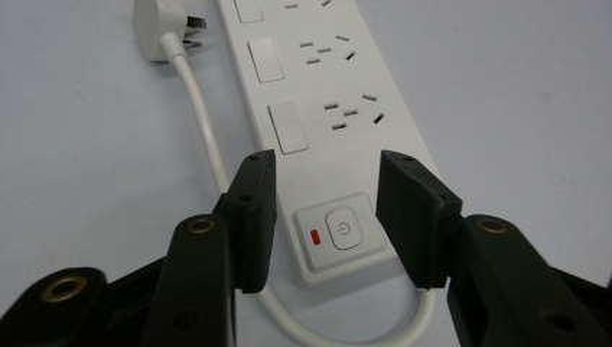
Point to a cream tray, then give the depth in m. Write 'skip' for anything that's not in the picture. skip
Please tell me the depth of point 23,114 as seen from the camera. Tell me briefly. 0.174 metres, roughly.
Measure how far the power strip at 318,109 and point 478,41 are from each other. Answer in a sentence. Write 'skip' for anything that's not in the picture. I get 0.160 metres.
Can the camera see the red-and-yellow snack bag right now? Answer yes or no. No.
